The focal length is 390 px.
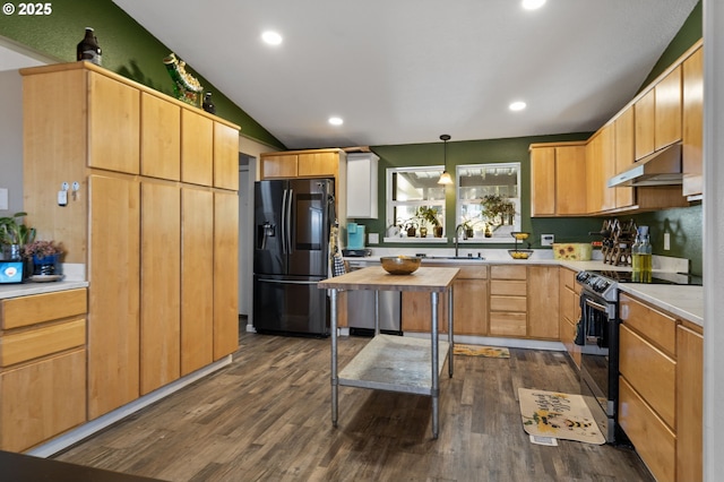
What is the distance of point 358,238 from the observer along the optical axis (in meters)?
5.08

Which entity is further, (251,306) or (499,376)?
(251,306)

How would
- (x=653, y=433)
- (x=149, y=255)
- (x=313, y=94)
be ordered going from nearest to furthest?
1. (x=653, y=433)
2. (x=149, y=255)
3. (x=313, y=94)

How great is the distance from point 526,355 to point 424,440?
6.73ft

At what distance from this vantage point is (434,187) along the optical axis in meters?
5.18

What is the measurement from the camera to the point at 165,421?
2486 mm

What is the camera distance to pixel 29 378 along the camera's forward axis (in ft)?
6.47

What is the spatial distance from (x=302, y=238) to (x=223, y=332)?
1.47 m

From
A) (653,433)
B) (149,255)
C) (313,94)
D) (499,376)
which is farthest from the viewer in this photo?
(313,94)

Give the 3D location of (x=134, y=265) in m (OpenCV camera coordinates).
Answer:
(-1.48, 0.16, 2.57)

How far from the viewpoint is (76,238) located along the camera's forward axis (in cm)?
229

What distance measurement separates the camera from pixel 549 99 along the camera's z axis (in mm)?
3908

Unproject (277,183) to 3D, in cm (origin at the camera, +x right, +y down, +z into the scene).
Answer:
(-98, -66, 458)

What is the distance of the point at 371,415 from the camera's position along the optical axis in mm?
2600

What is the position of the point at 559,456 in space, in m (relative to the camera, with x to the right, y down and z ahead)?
(1.05, 1.15, 2.11)

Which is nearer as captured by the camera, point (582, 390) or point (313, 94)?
point (582, 390)

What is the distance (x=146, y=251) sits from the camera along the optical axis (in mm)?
2662

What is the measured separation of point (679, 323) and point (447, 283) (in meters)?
1.05

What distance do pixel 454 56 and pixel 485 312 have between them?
254 cm

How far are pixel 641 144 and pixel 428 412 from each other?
2401 millimetres

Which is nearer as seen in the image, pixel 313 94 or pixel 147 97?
pixel 147 97

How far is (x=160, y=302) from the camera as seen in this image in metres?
2.77

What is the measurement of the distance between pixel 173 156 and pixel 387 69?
79.2 inches
